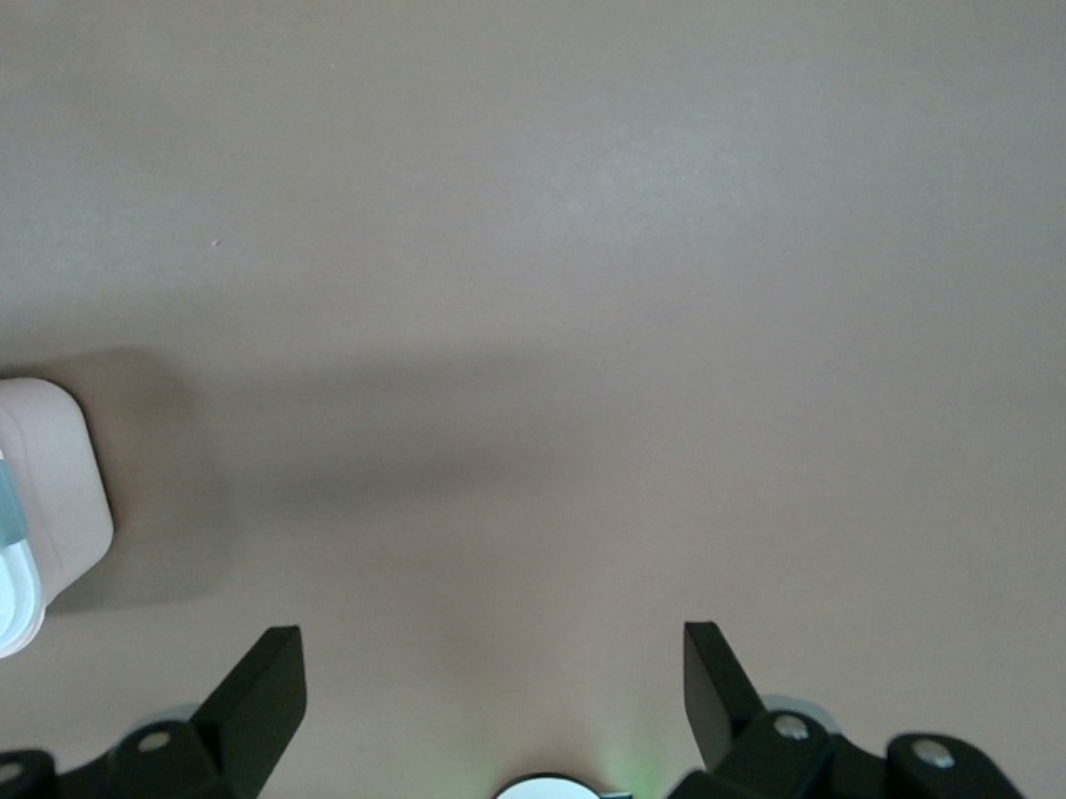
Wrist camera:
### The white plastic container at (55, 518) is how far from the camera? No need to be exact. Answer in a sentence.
It's 543 mm away.

